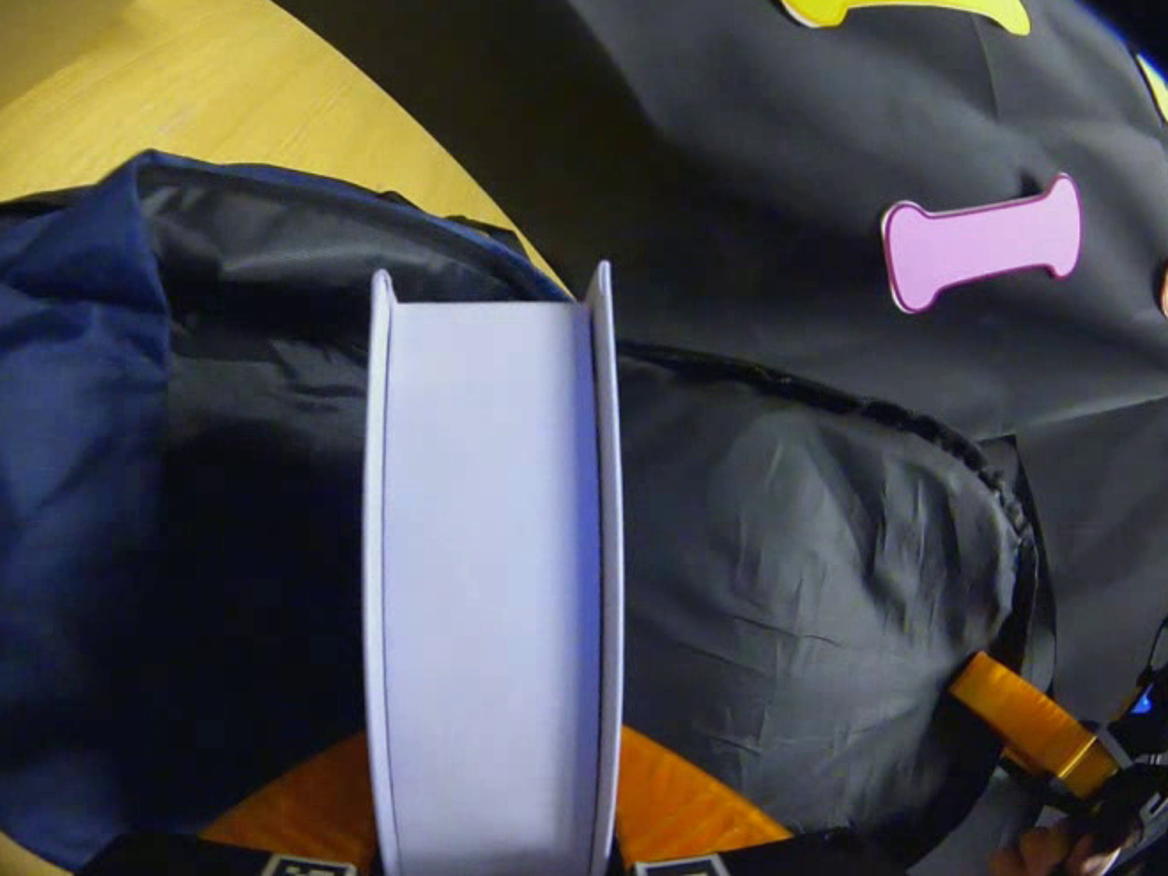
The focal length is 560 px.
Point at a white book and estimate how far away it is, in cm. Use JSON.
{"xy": [491, 604], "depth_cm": 8.9}
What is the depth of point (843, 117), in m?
0.297
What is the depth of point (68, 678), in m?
0.108
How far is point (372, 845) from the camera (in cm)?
7.8
